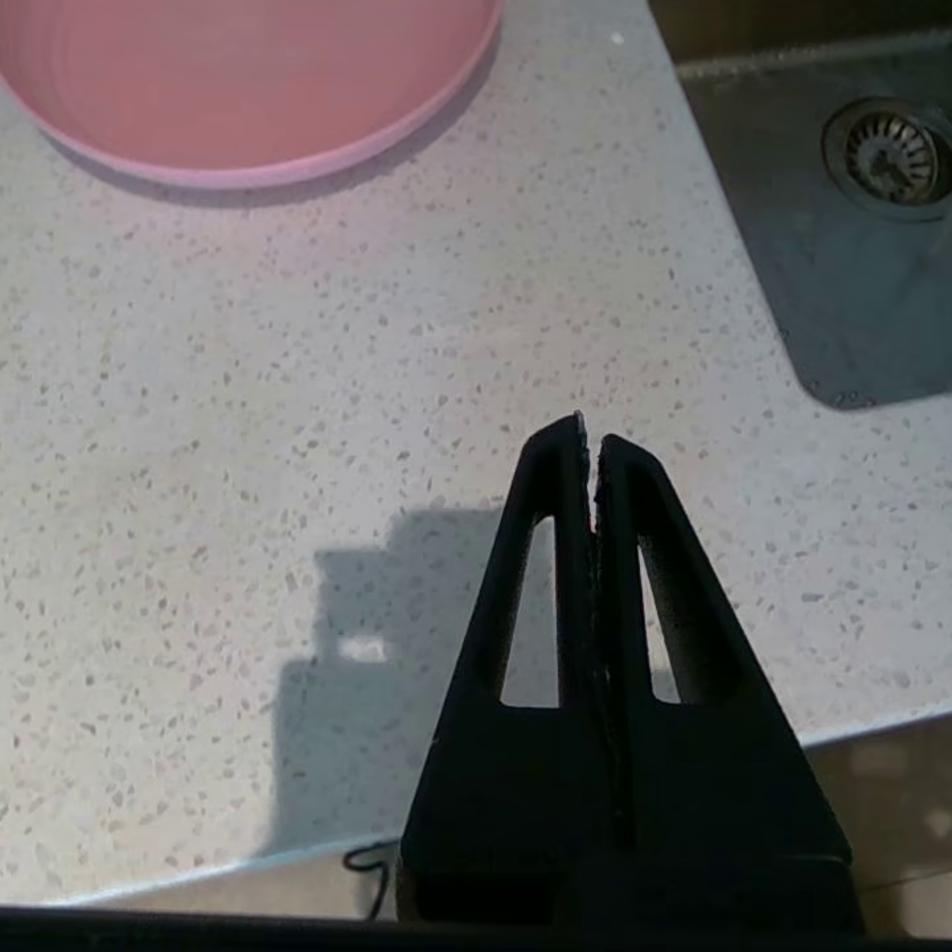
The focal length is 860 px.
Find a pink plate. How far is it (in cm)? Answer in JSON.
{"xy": [217, 94], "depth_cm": 34.3}
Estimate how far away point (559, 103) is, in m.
0.347
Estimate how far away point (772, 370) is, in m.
0.299
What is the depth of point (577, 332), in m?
0.302
